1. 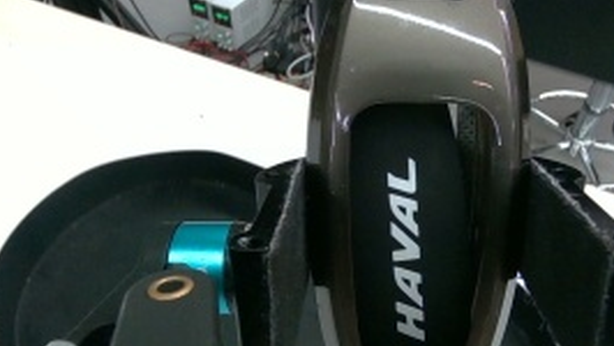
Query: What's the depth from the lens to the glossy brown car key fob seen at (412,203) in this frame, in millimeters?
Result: Approximately 81 mm.
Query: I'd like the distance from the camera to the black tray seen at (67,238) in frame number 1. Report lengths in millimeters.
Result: Approximately 313 mm.
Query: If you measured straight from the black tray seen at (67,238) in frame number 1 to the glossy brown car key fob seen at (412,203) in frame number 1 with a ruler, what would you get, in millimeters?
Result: Approximately 282 mm.
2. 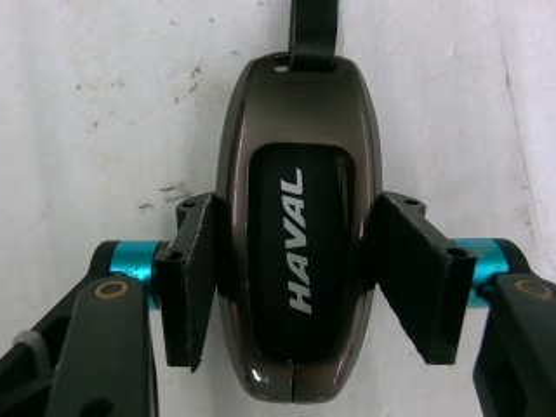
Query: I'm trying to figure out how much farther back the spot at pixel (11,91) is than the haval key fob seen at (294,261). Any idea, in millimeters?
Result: Approximately 22 mm.
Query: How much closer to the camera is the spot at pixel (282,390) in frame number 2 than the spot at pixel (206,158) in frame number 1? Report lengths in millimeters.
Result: 239 mm.
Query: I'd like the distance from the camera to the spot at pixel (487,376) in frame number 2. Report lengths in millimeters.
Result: Approximately 69 mm.
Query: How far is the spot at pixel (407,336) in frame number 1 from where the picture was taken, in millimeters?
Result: Approximately 84 mm.
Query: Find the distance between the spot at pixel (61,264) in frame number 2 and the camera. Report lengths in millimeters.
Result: Approximately 106 mm.
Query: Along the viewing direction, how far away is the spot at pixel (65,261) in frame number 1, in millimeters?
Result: Approximately 302 mm.
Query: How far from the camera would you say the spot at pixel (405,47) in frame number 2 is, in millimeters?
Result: Approximately 110 mm.
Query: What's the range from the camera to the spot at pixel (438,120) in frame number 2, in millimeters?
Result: Approximately 111 mm.
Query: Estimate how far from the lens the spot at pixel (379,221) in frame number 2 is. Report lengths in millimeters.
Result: Approximately 86 mm.
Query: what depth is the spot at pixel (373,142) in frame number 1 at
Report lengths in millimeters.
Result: Approximately 80 mm.
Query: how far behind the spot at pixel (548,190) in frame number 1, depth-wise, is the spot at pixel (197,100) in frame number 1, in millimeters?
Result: Approximately 356 mm.
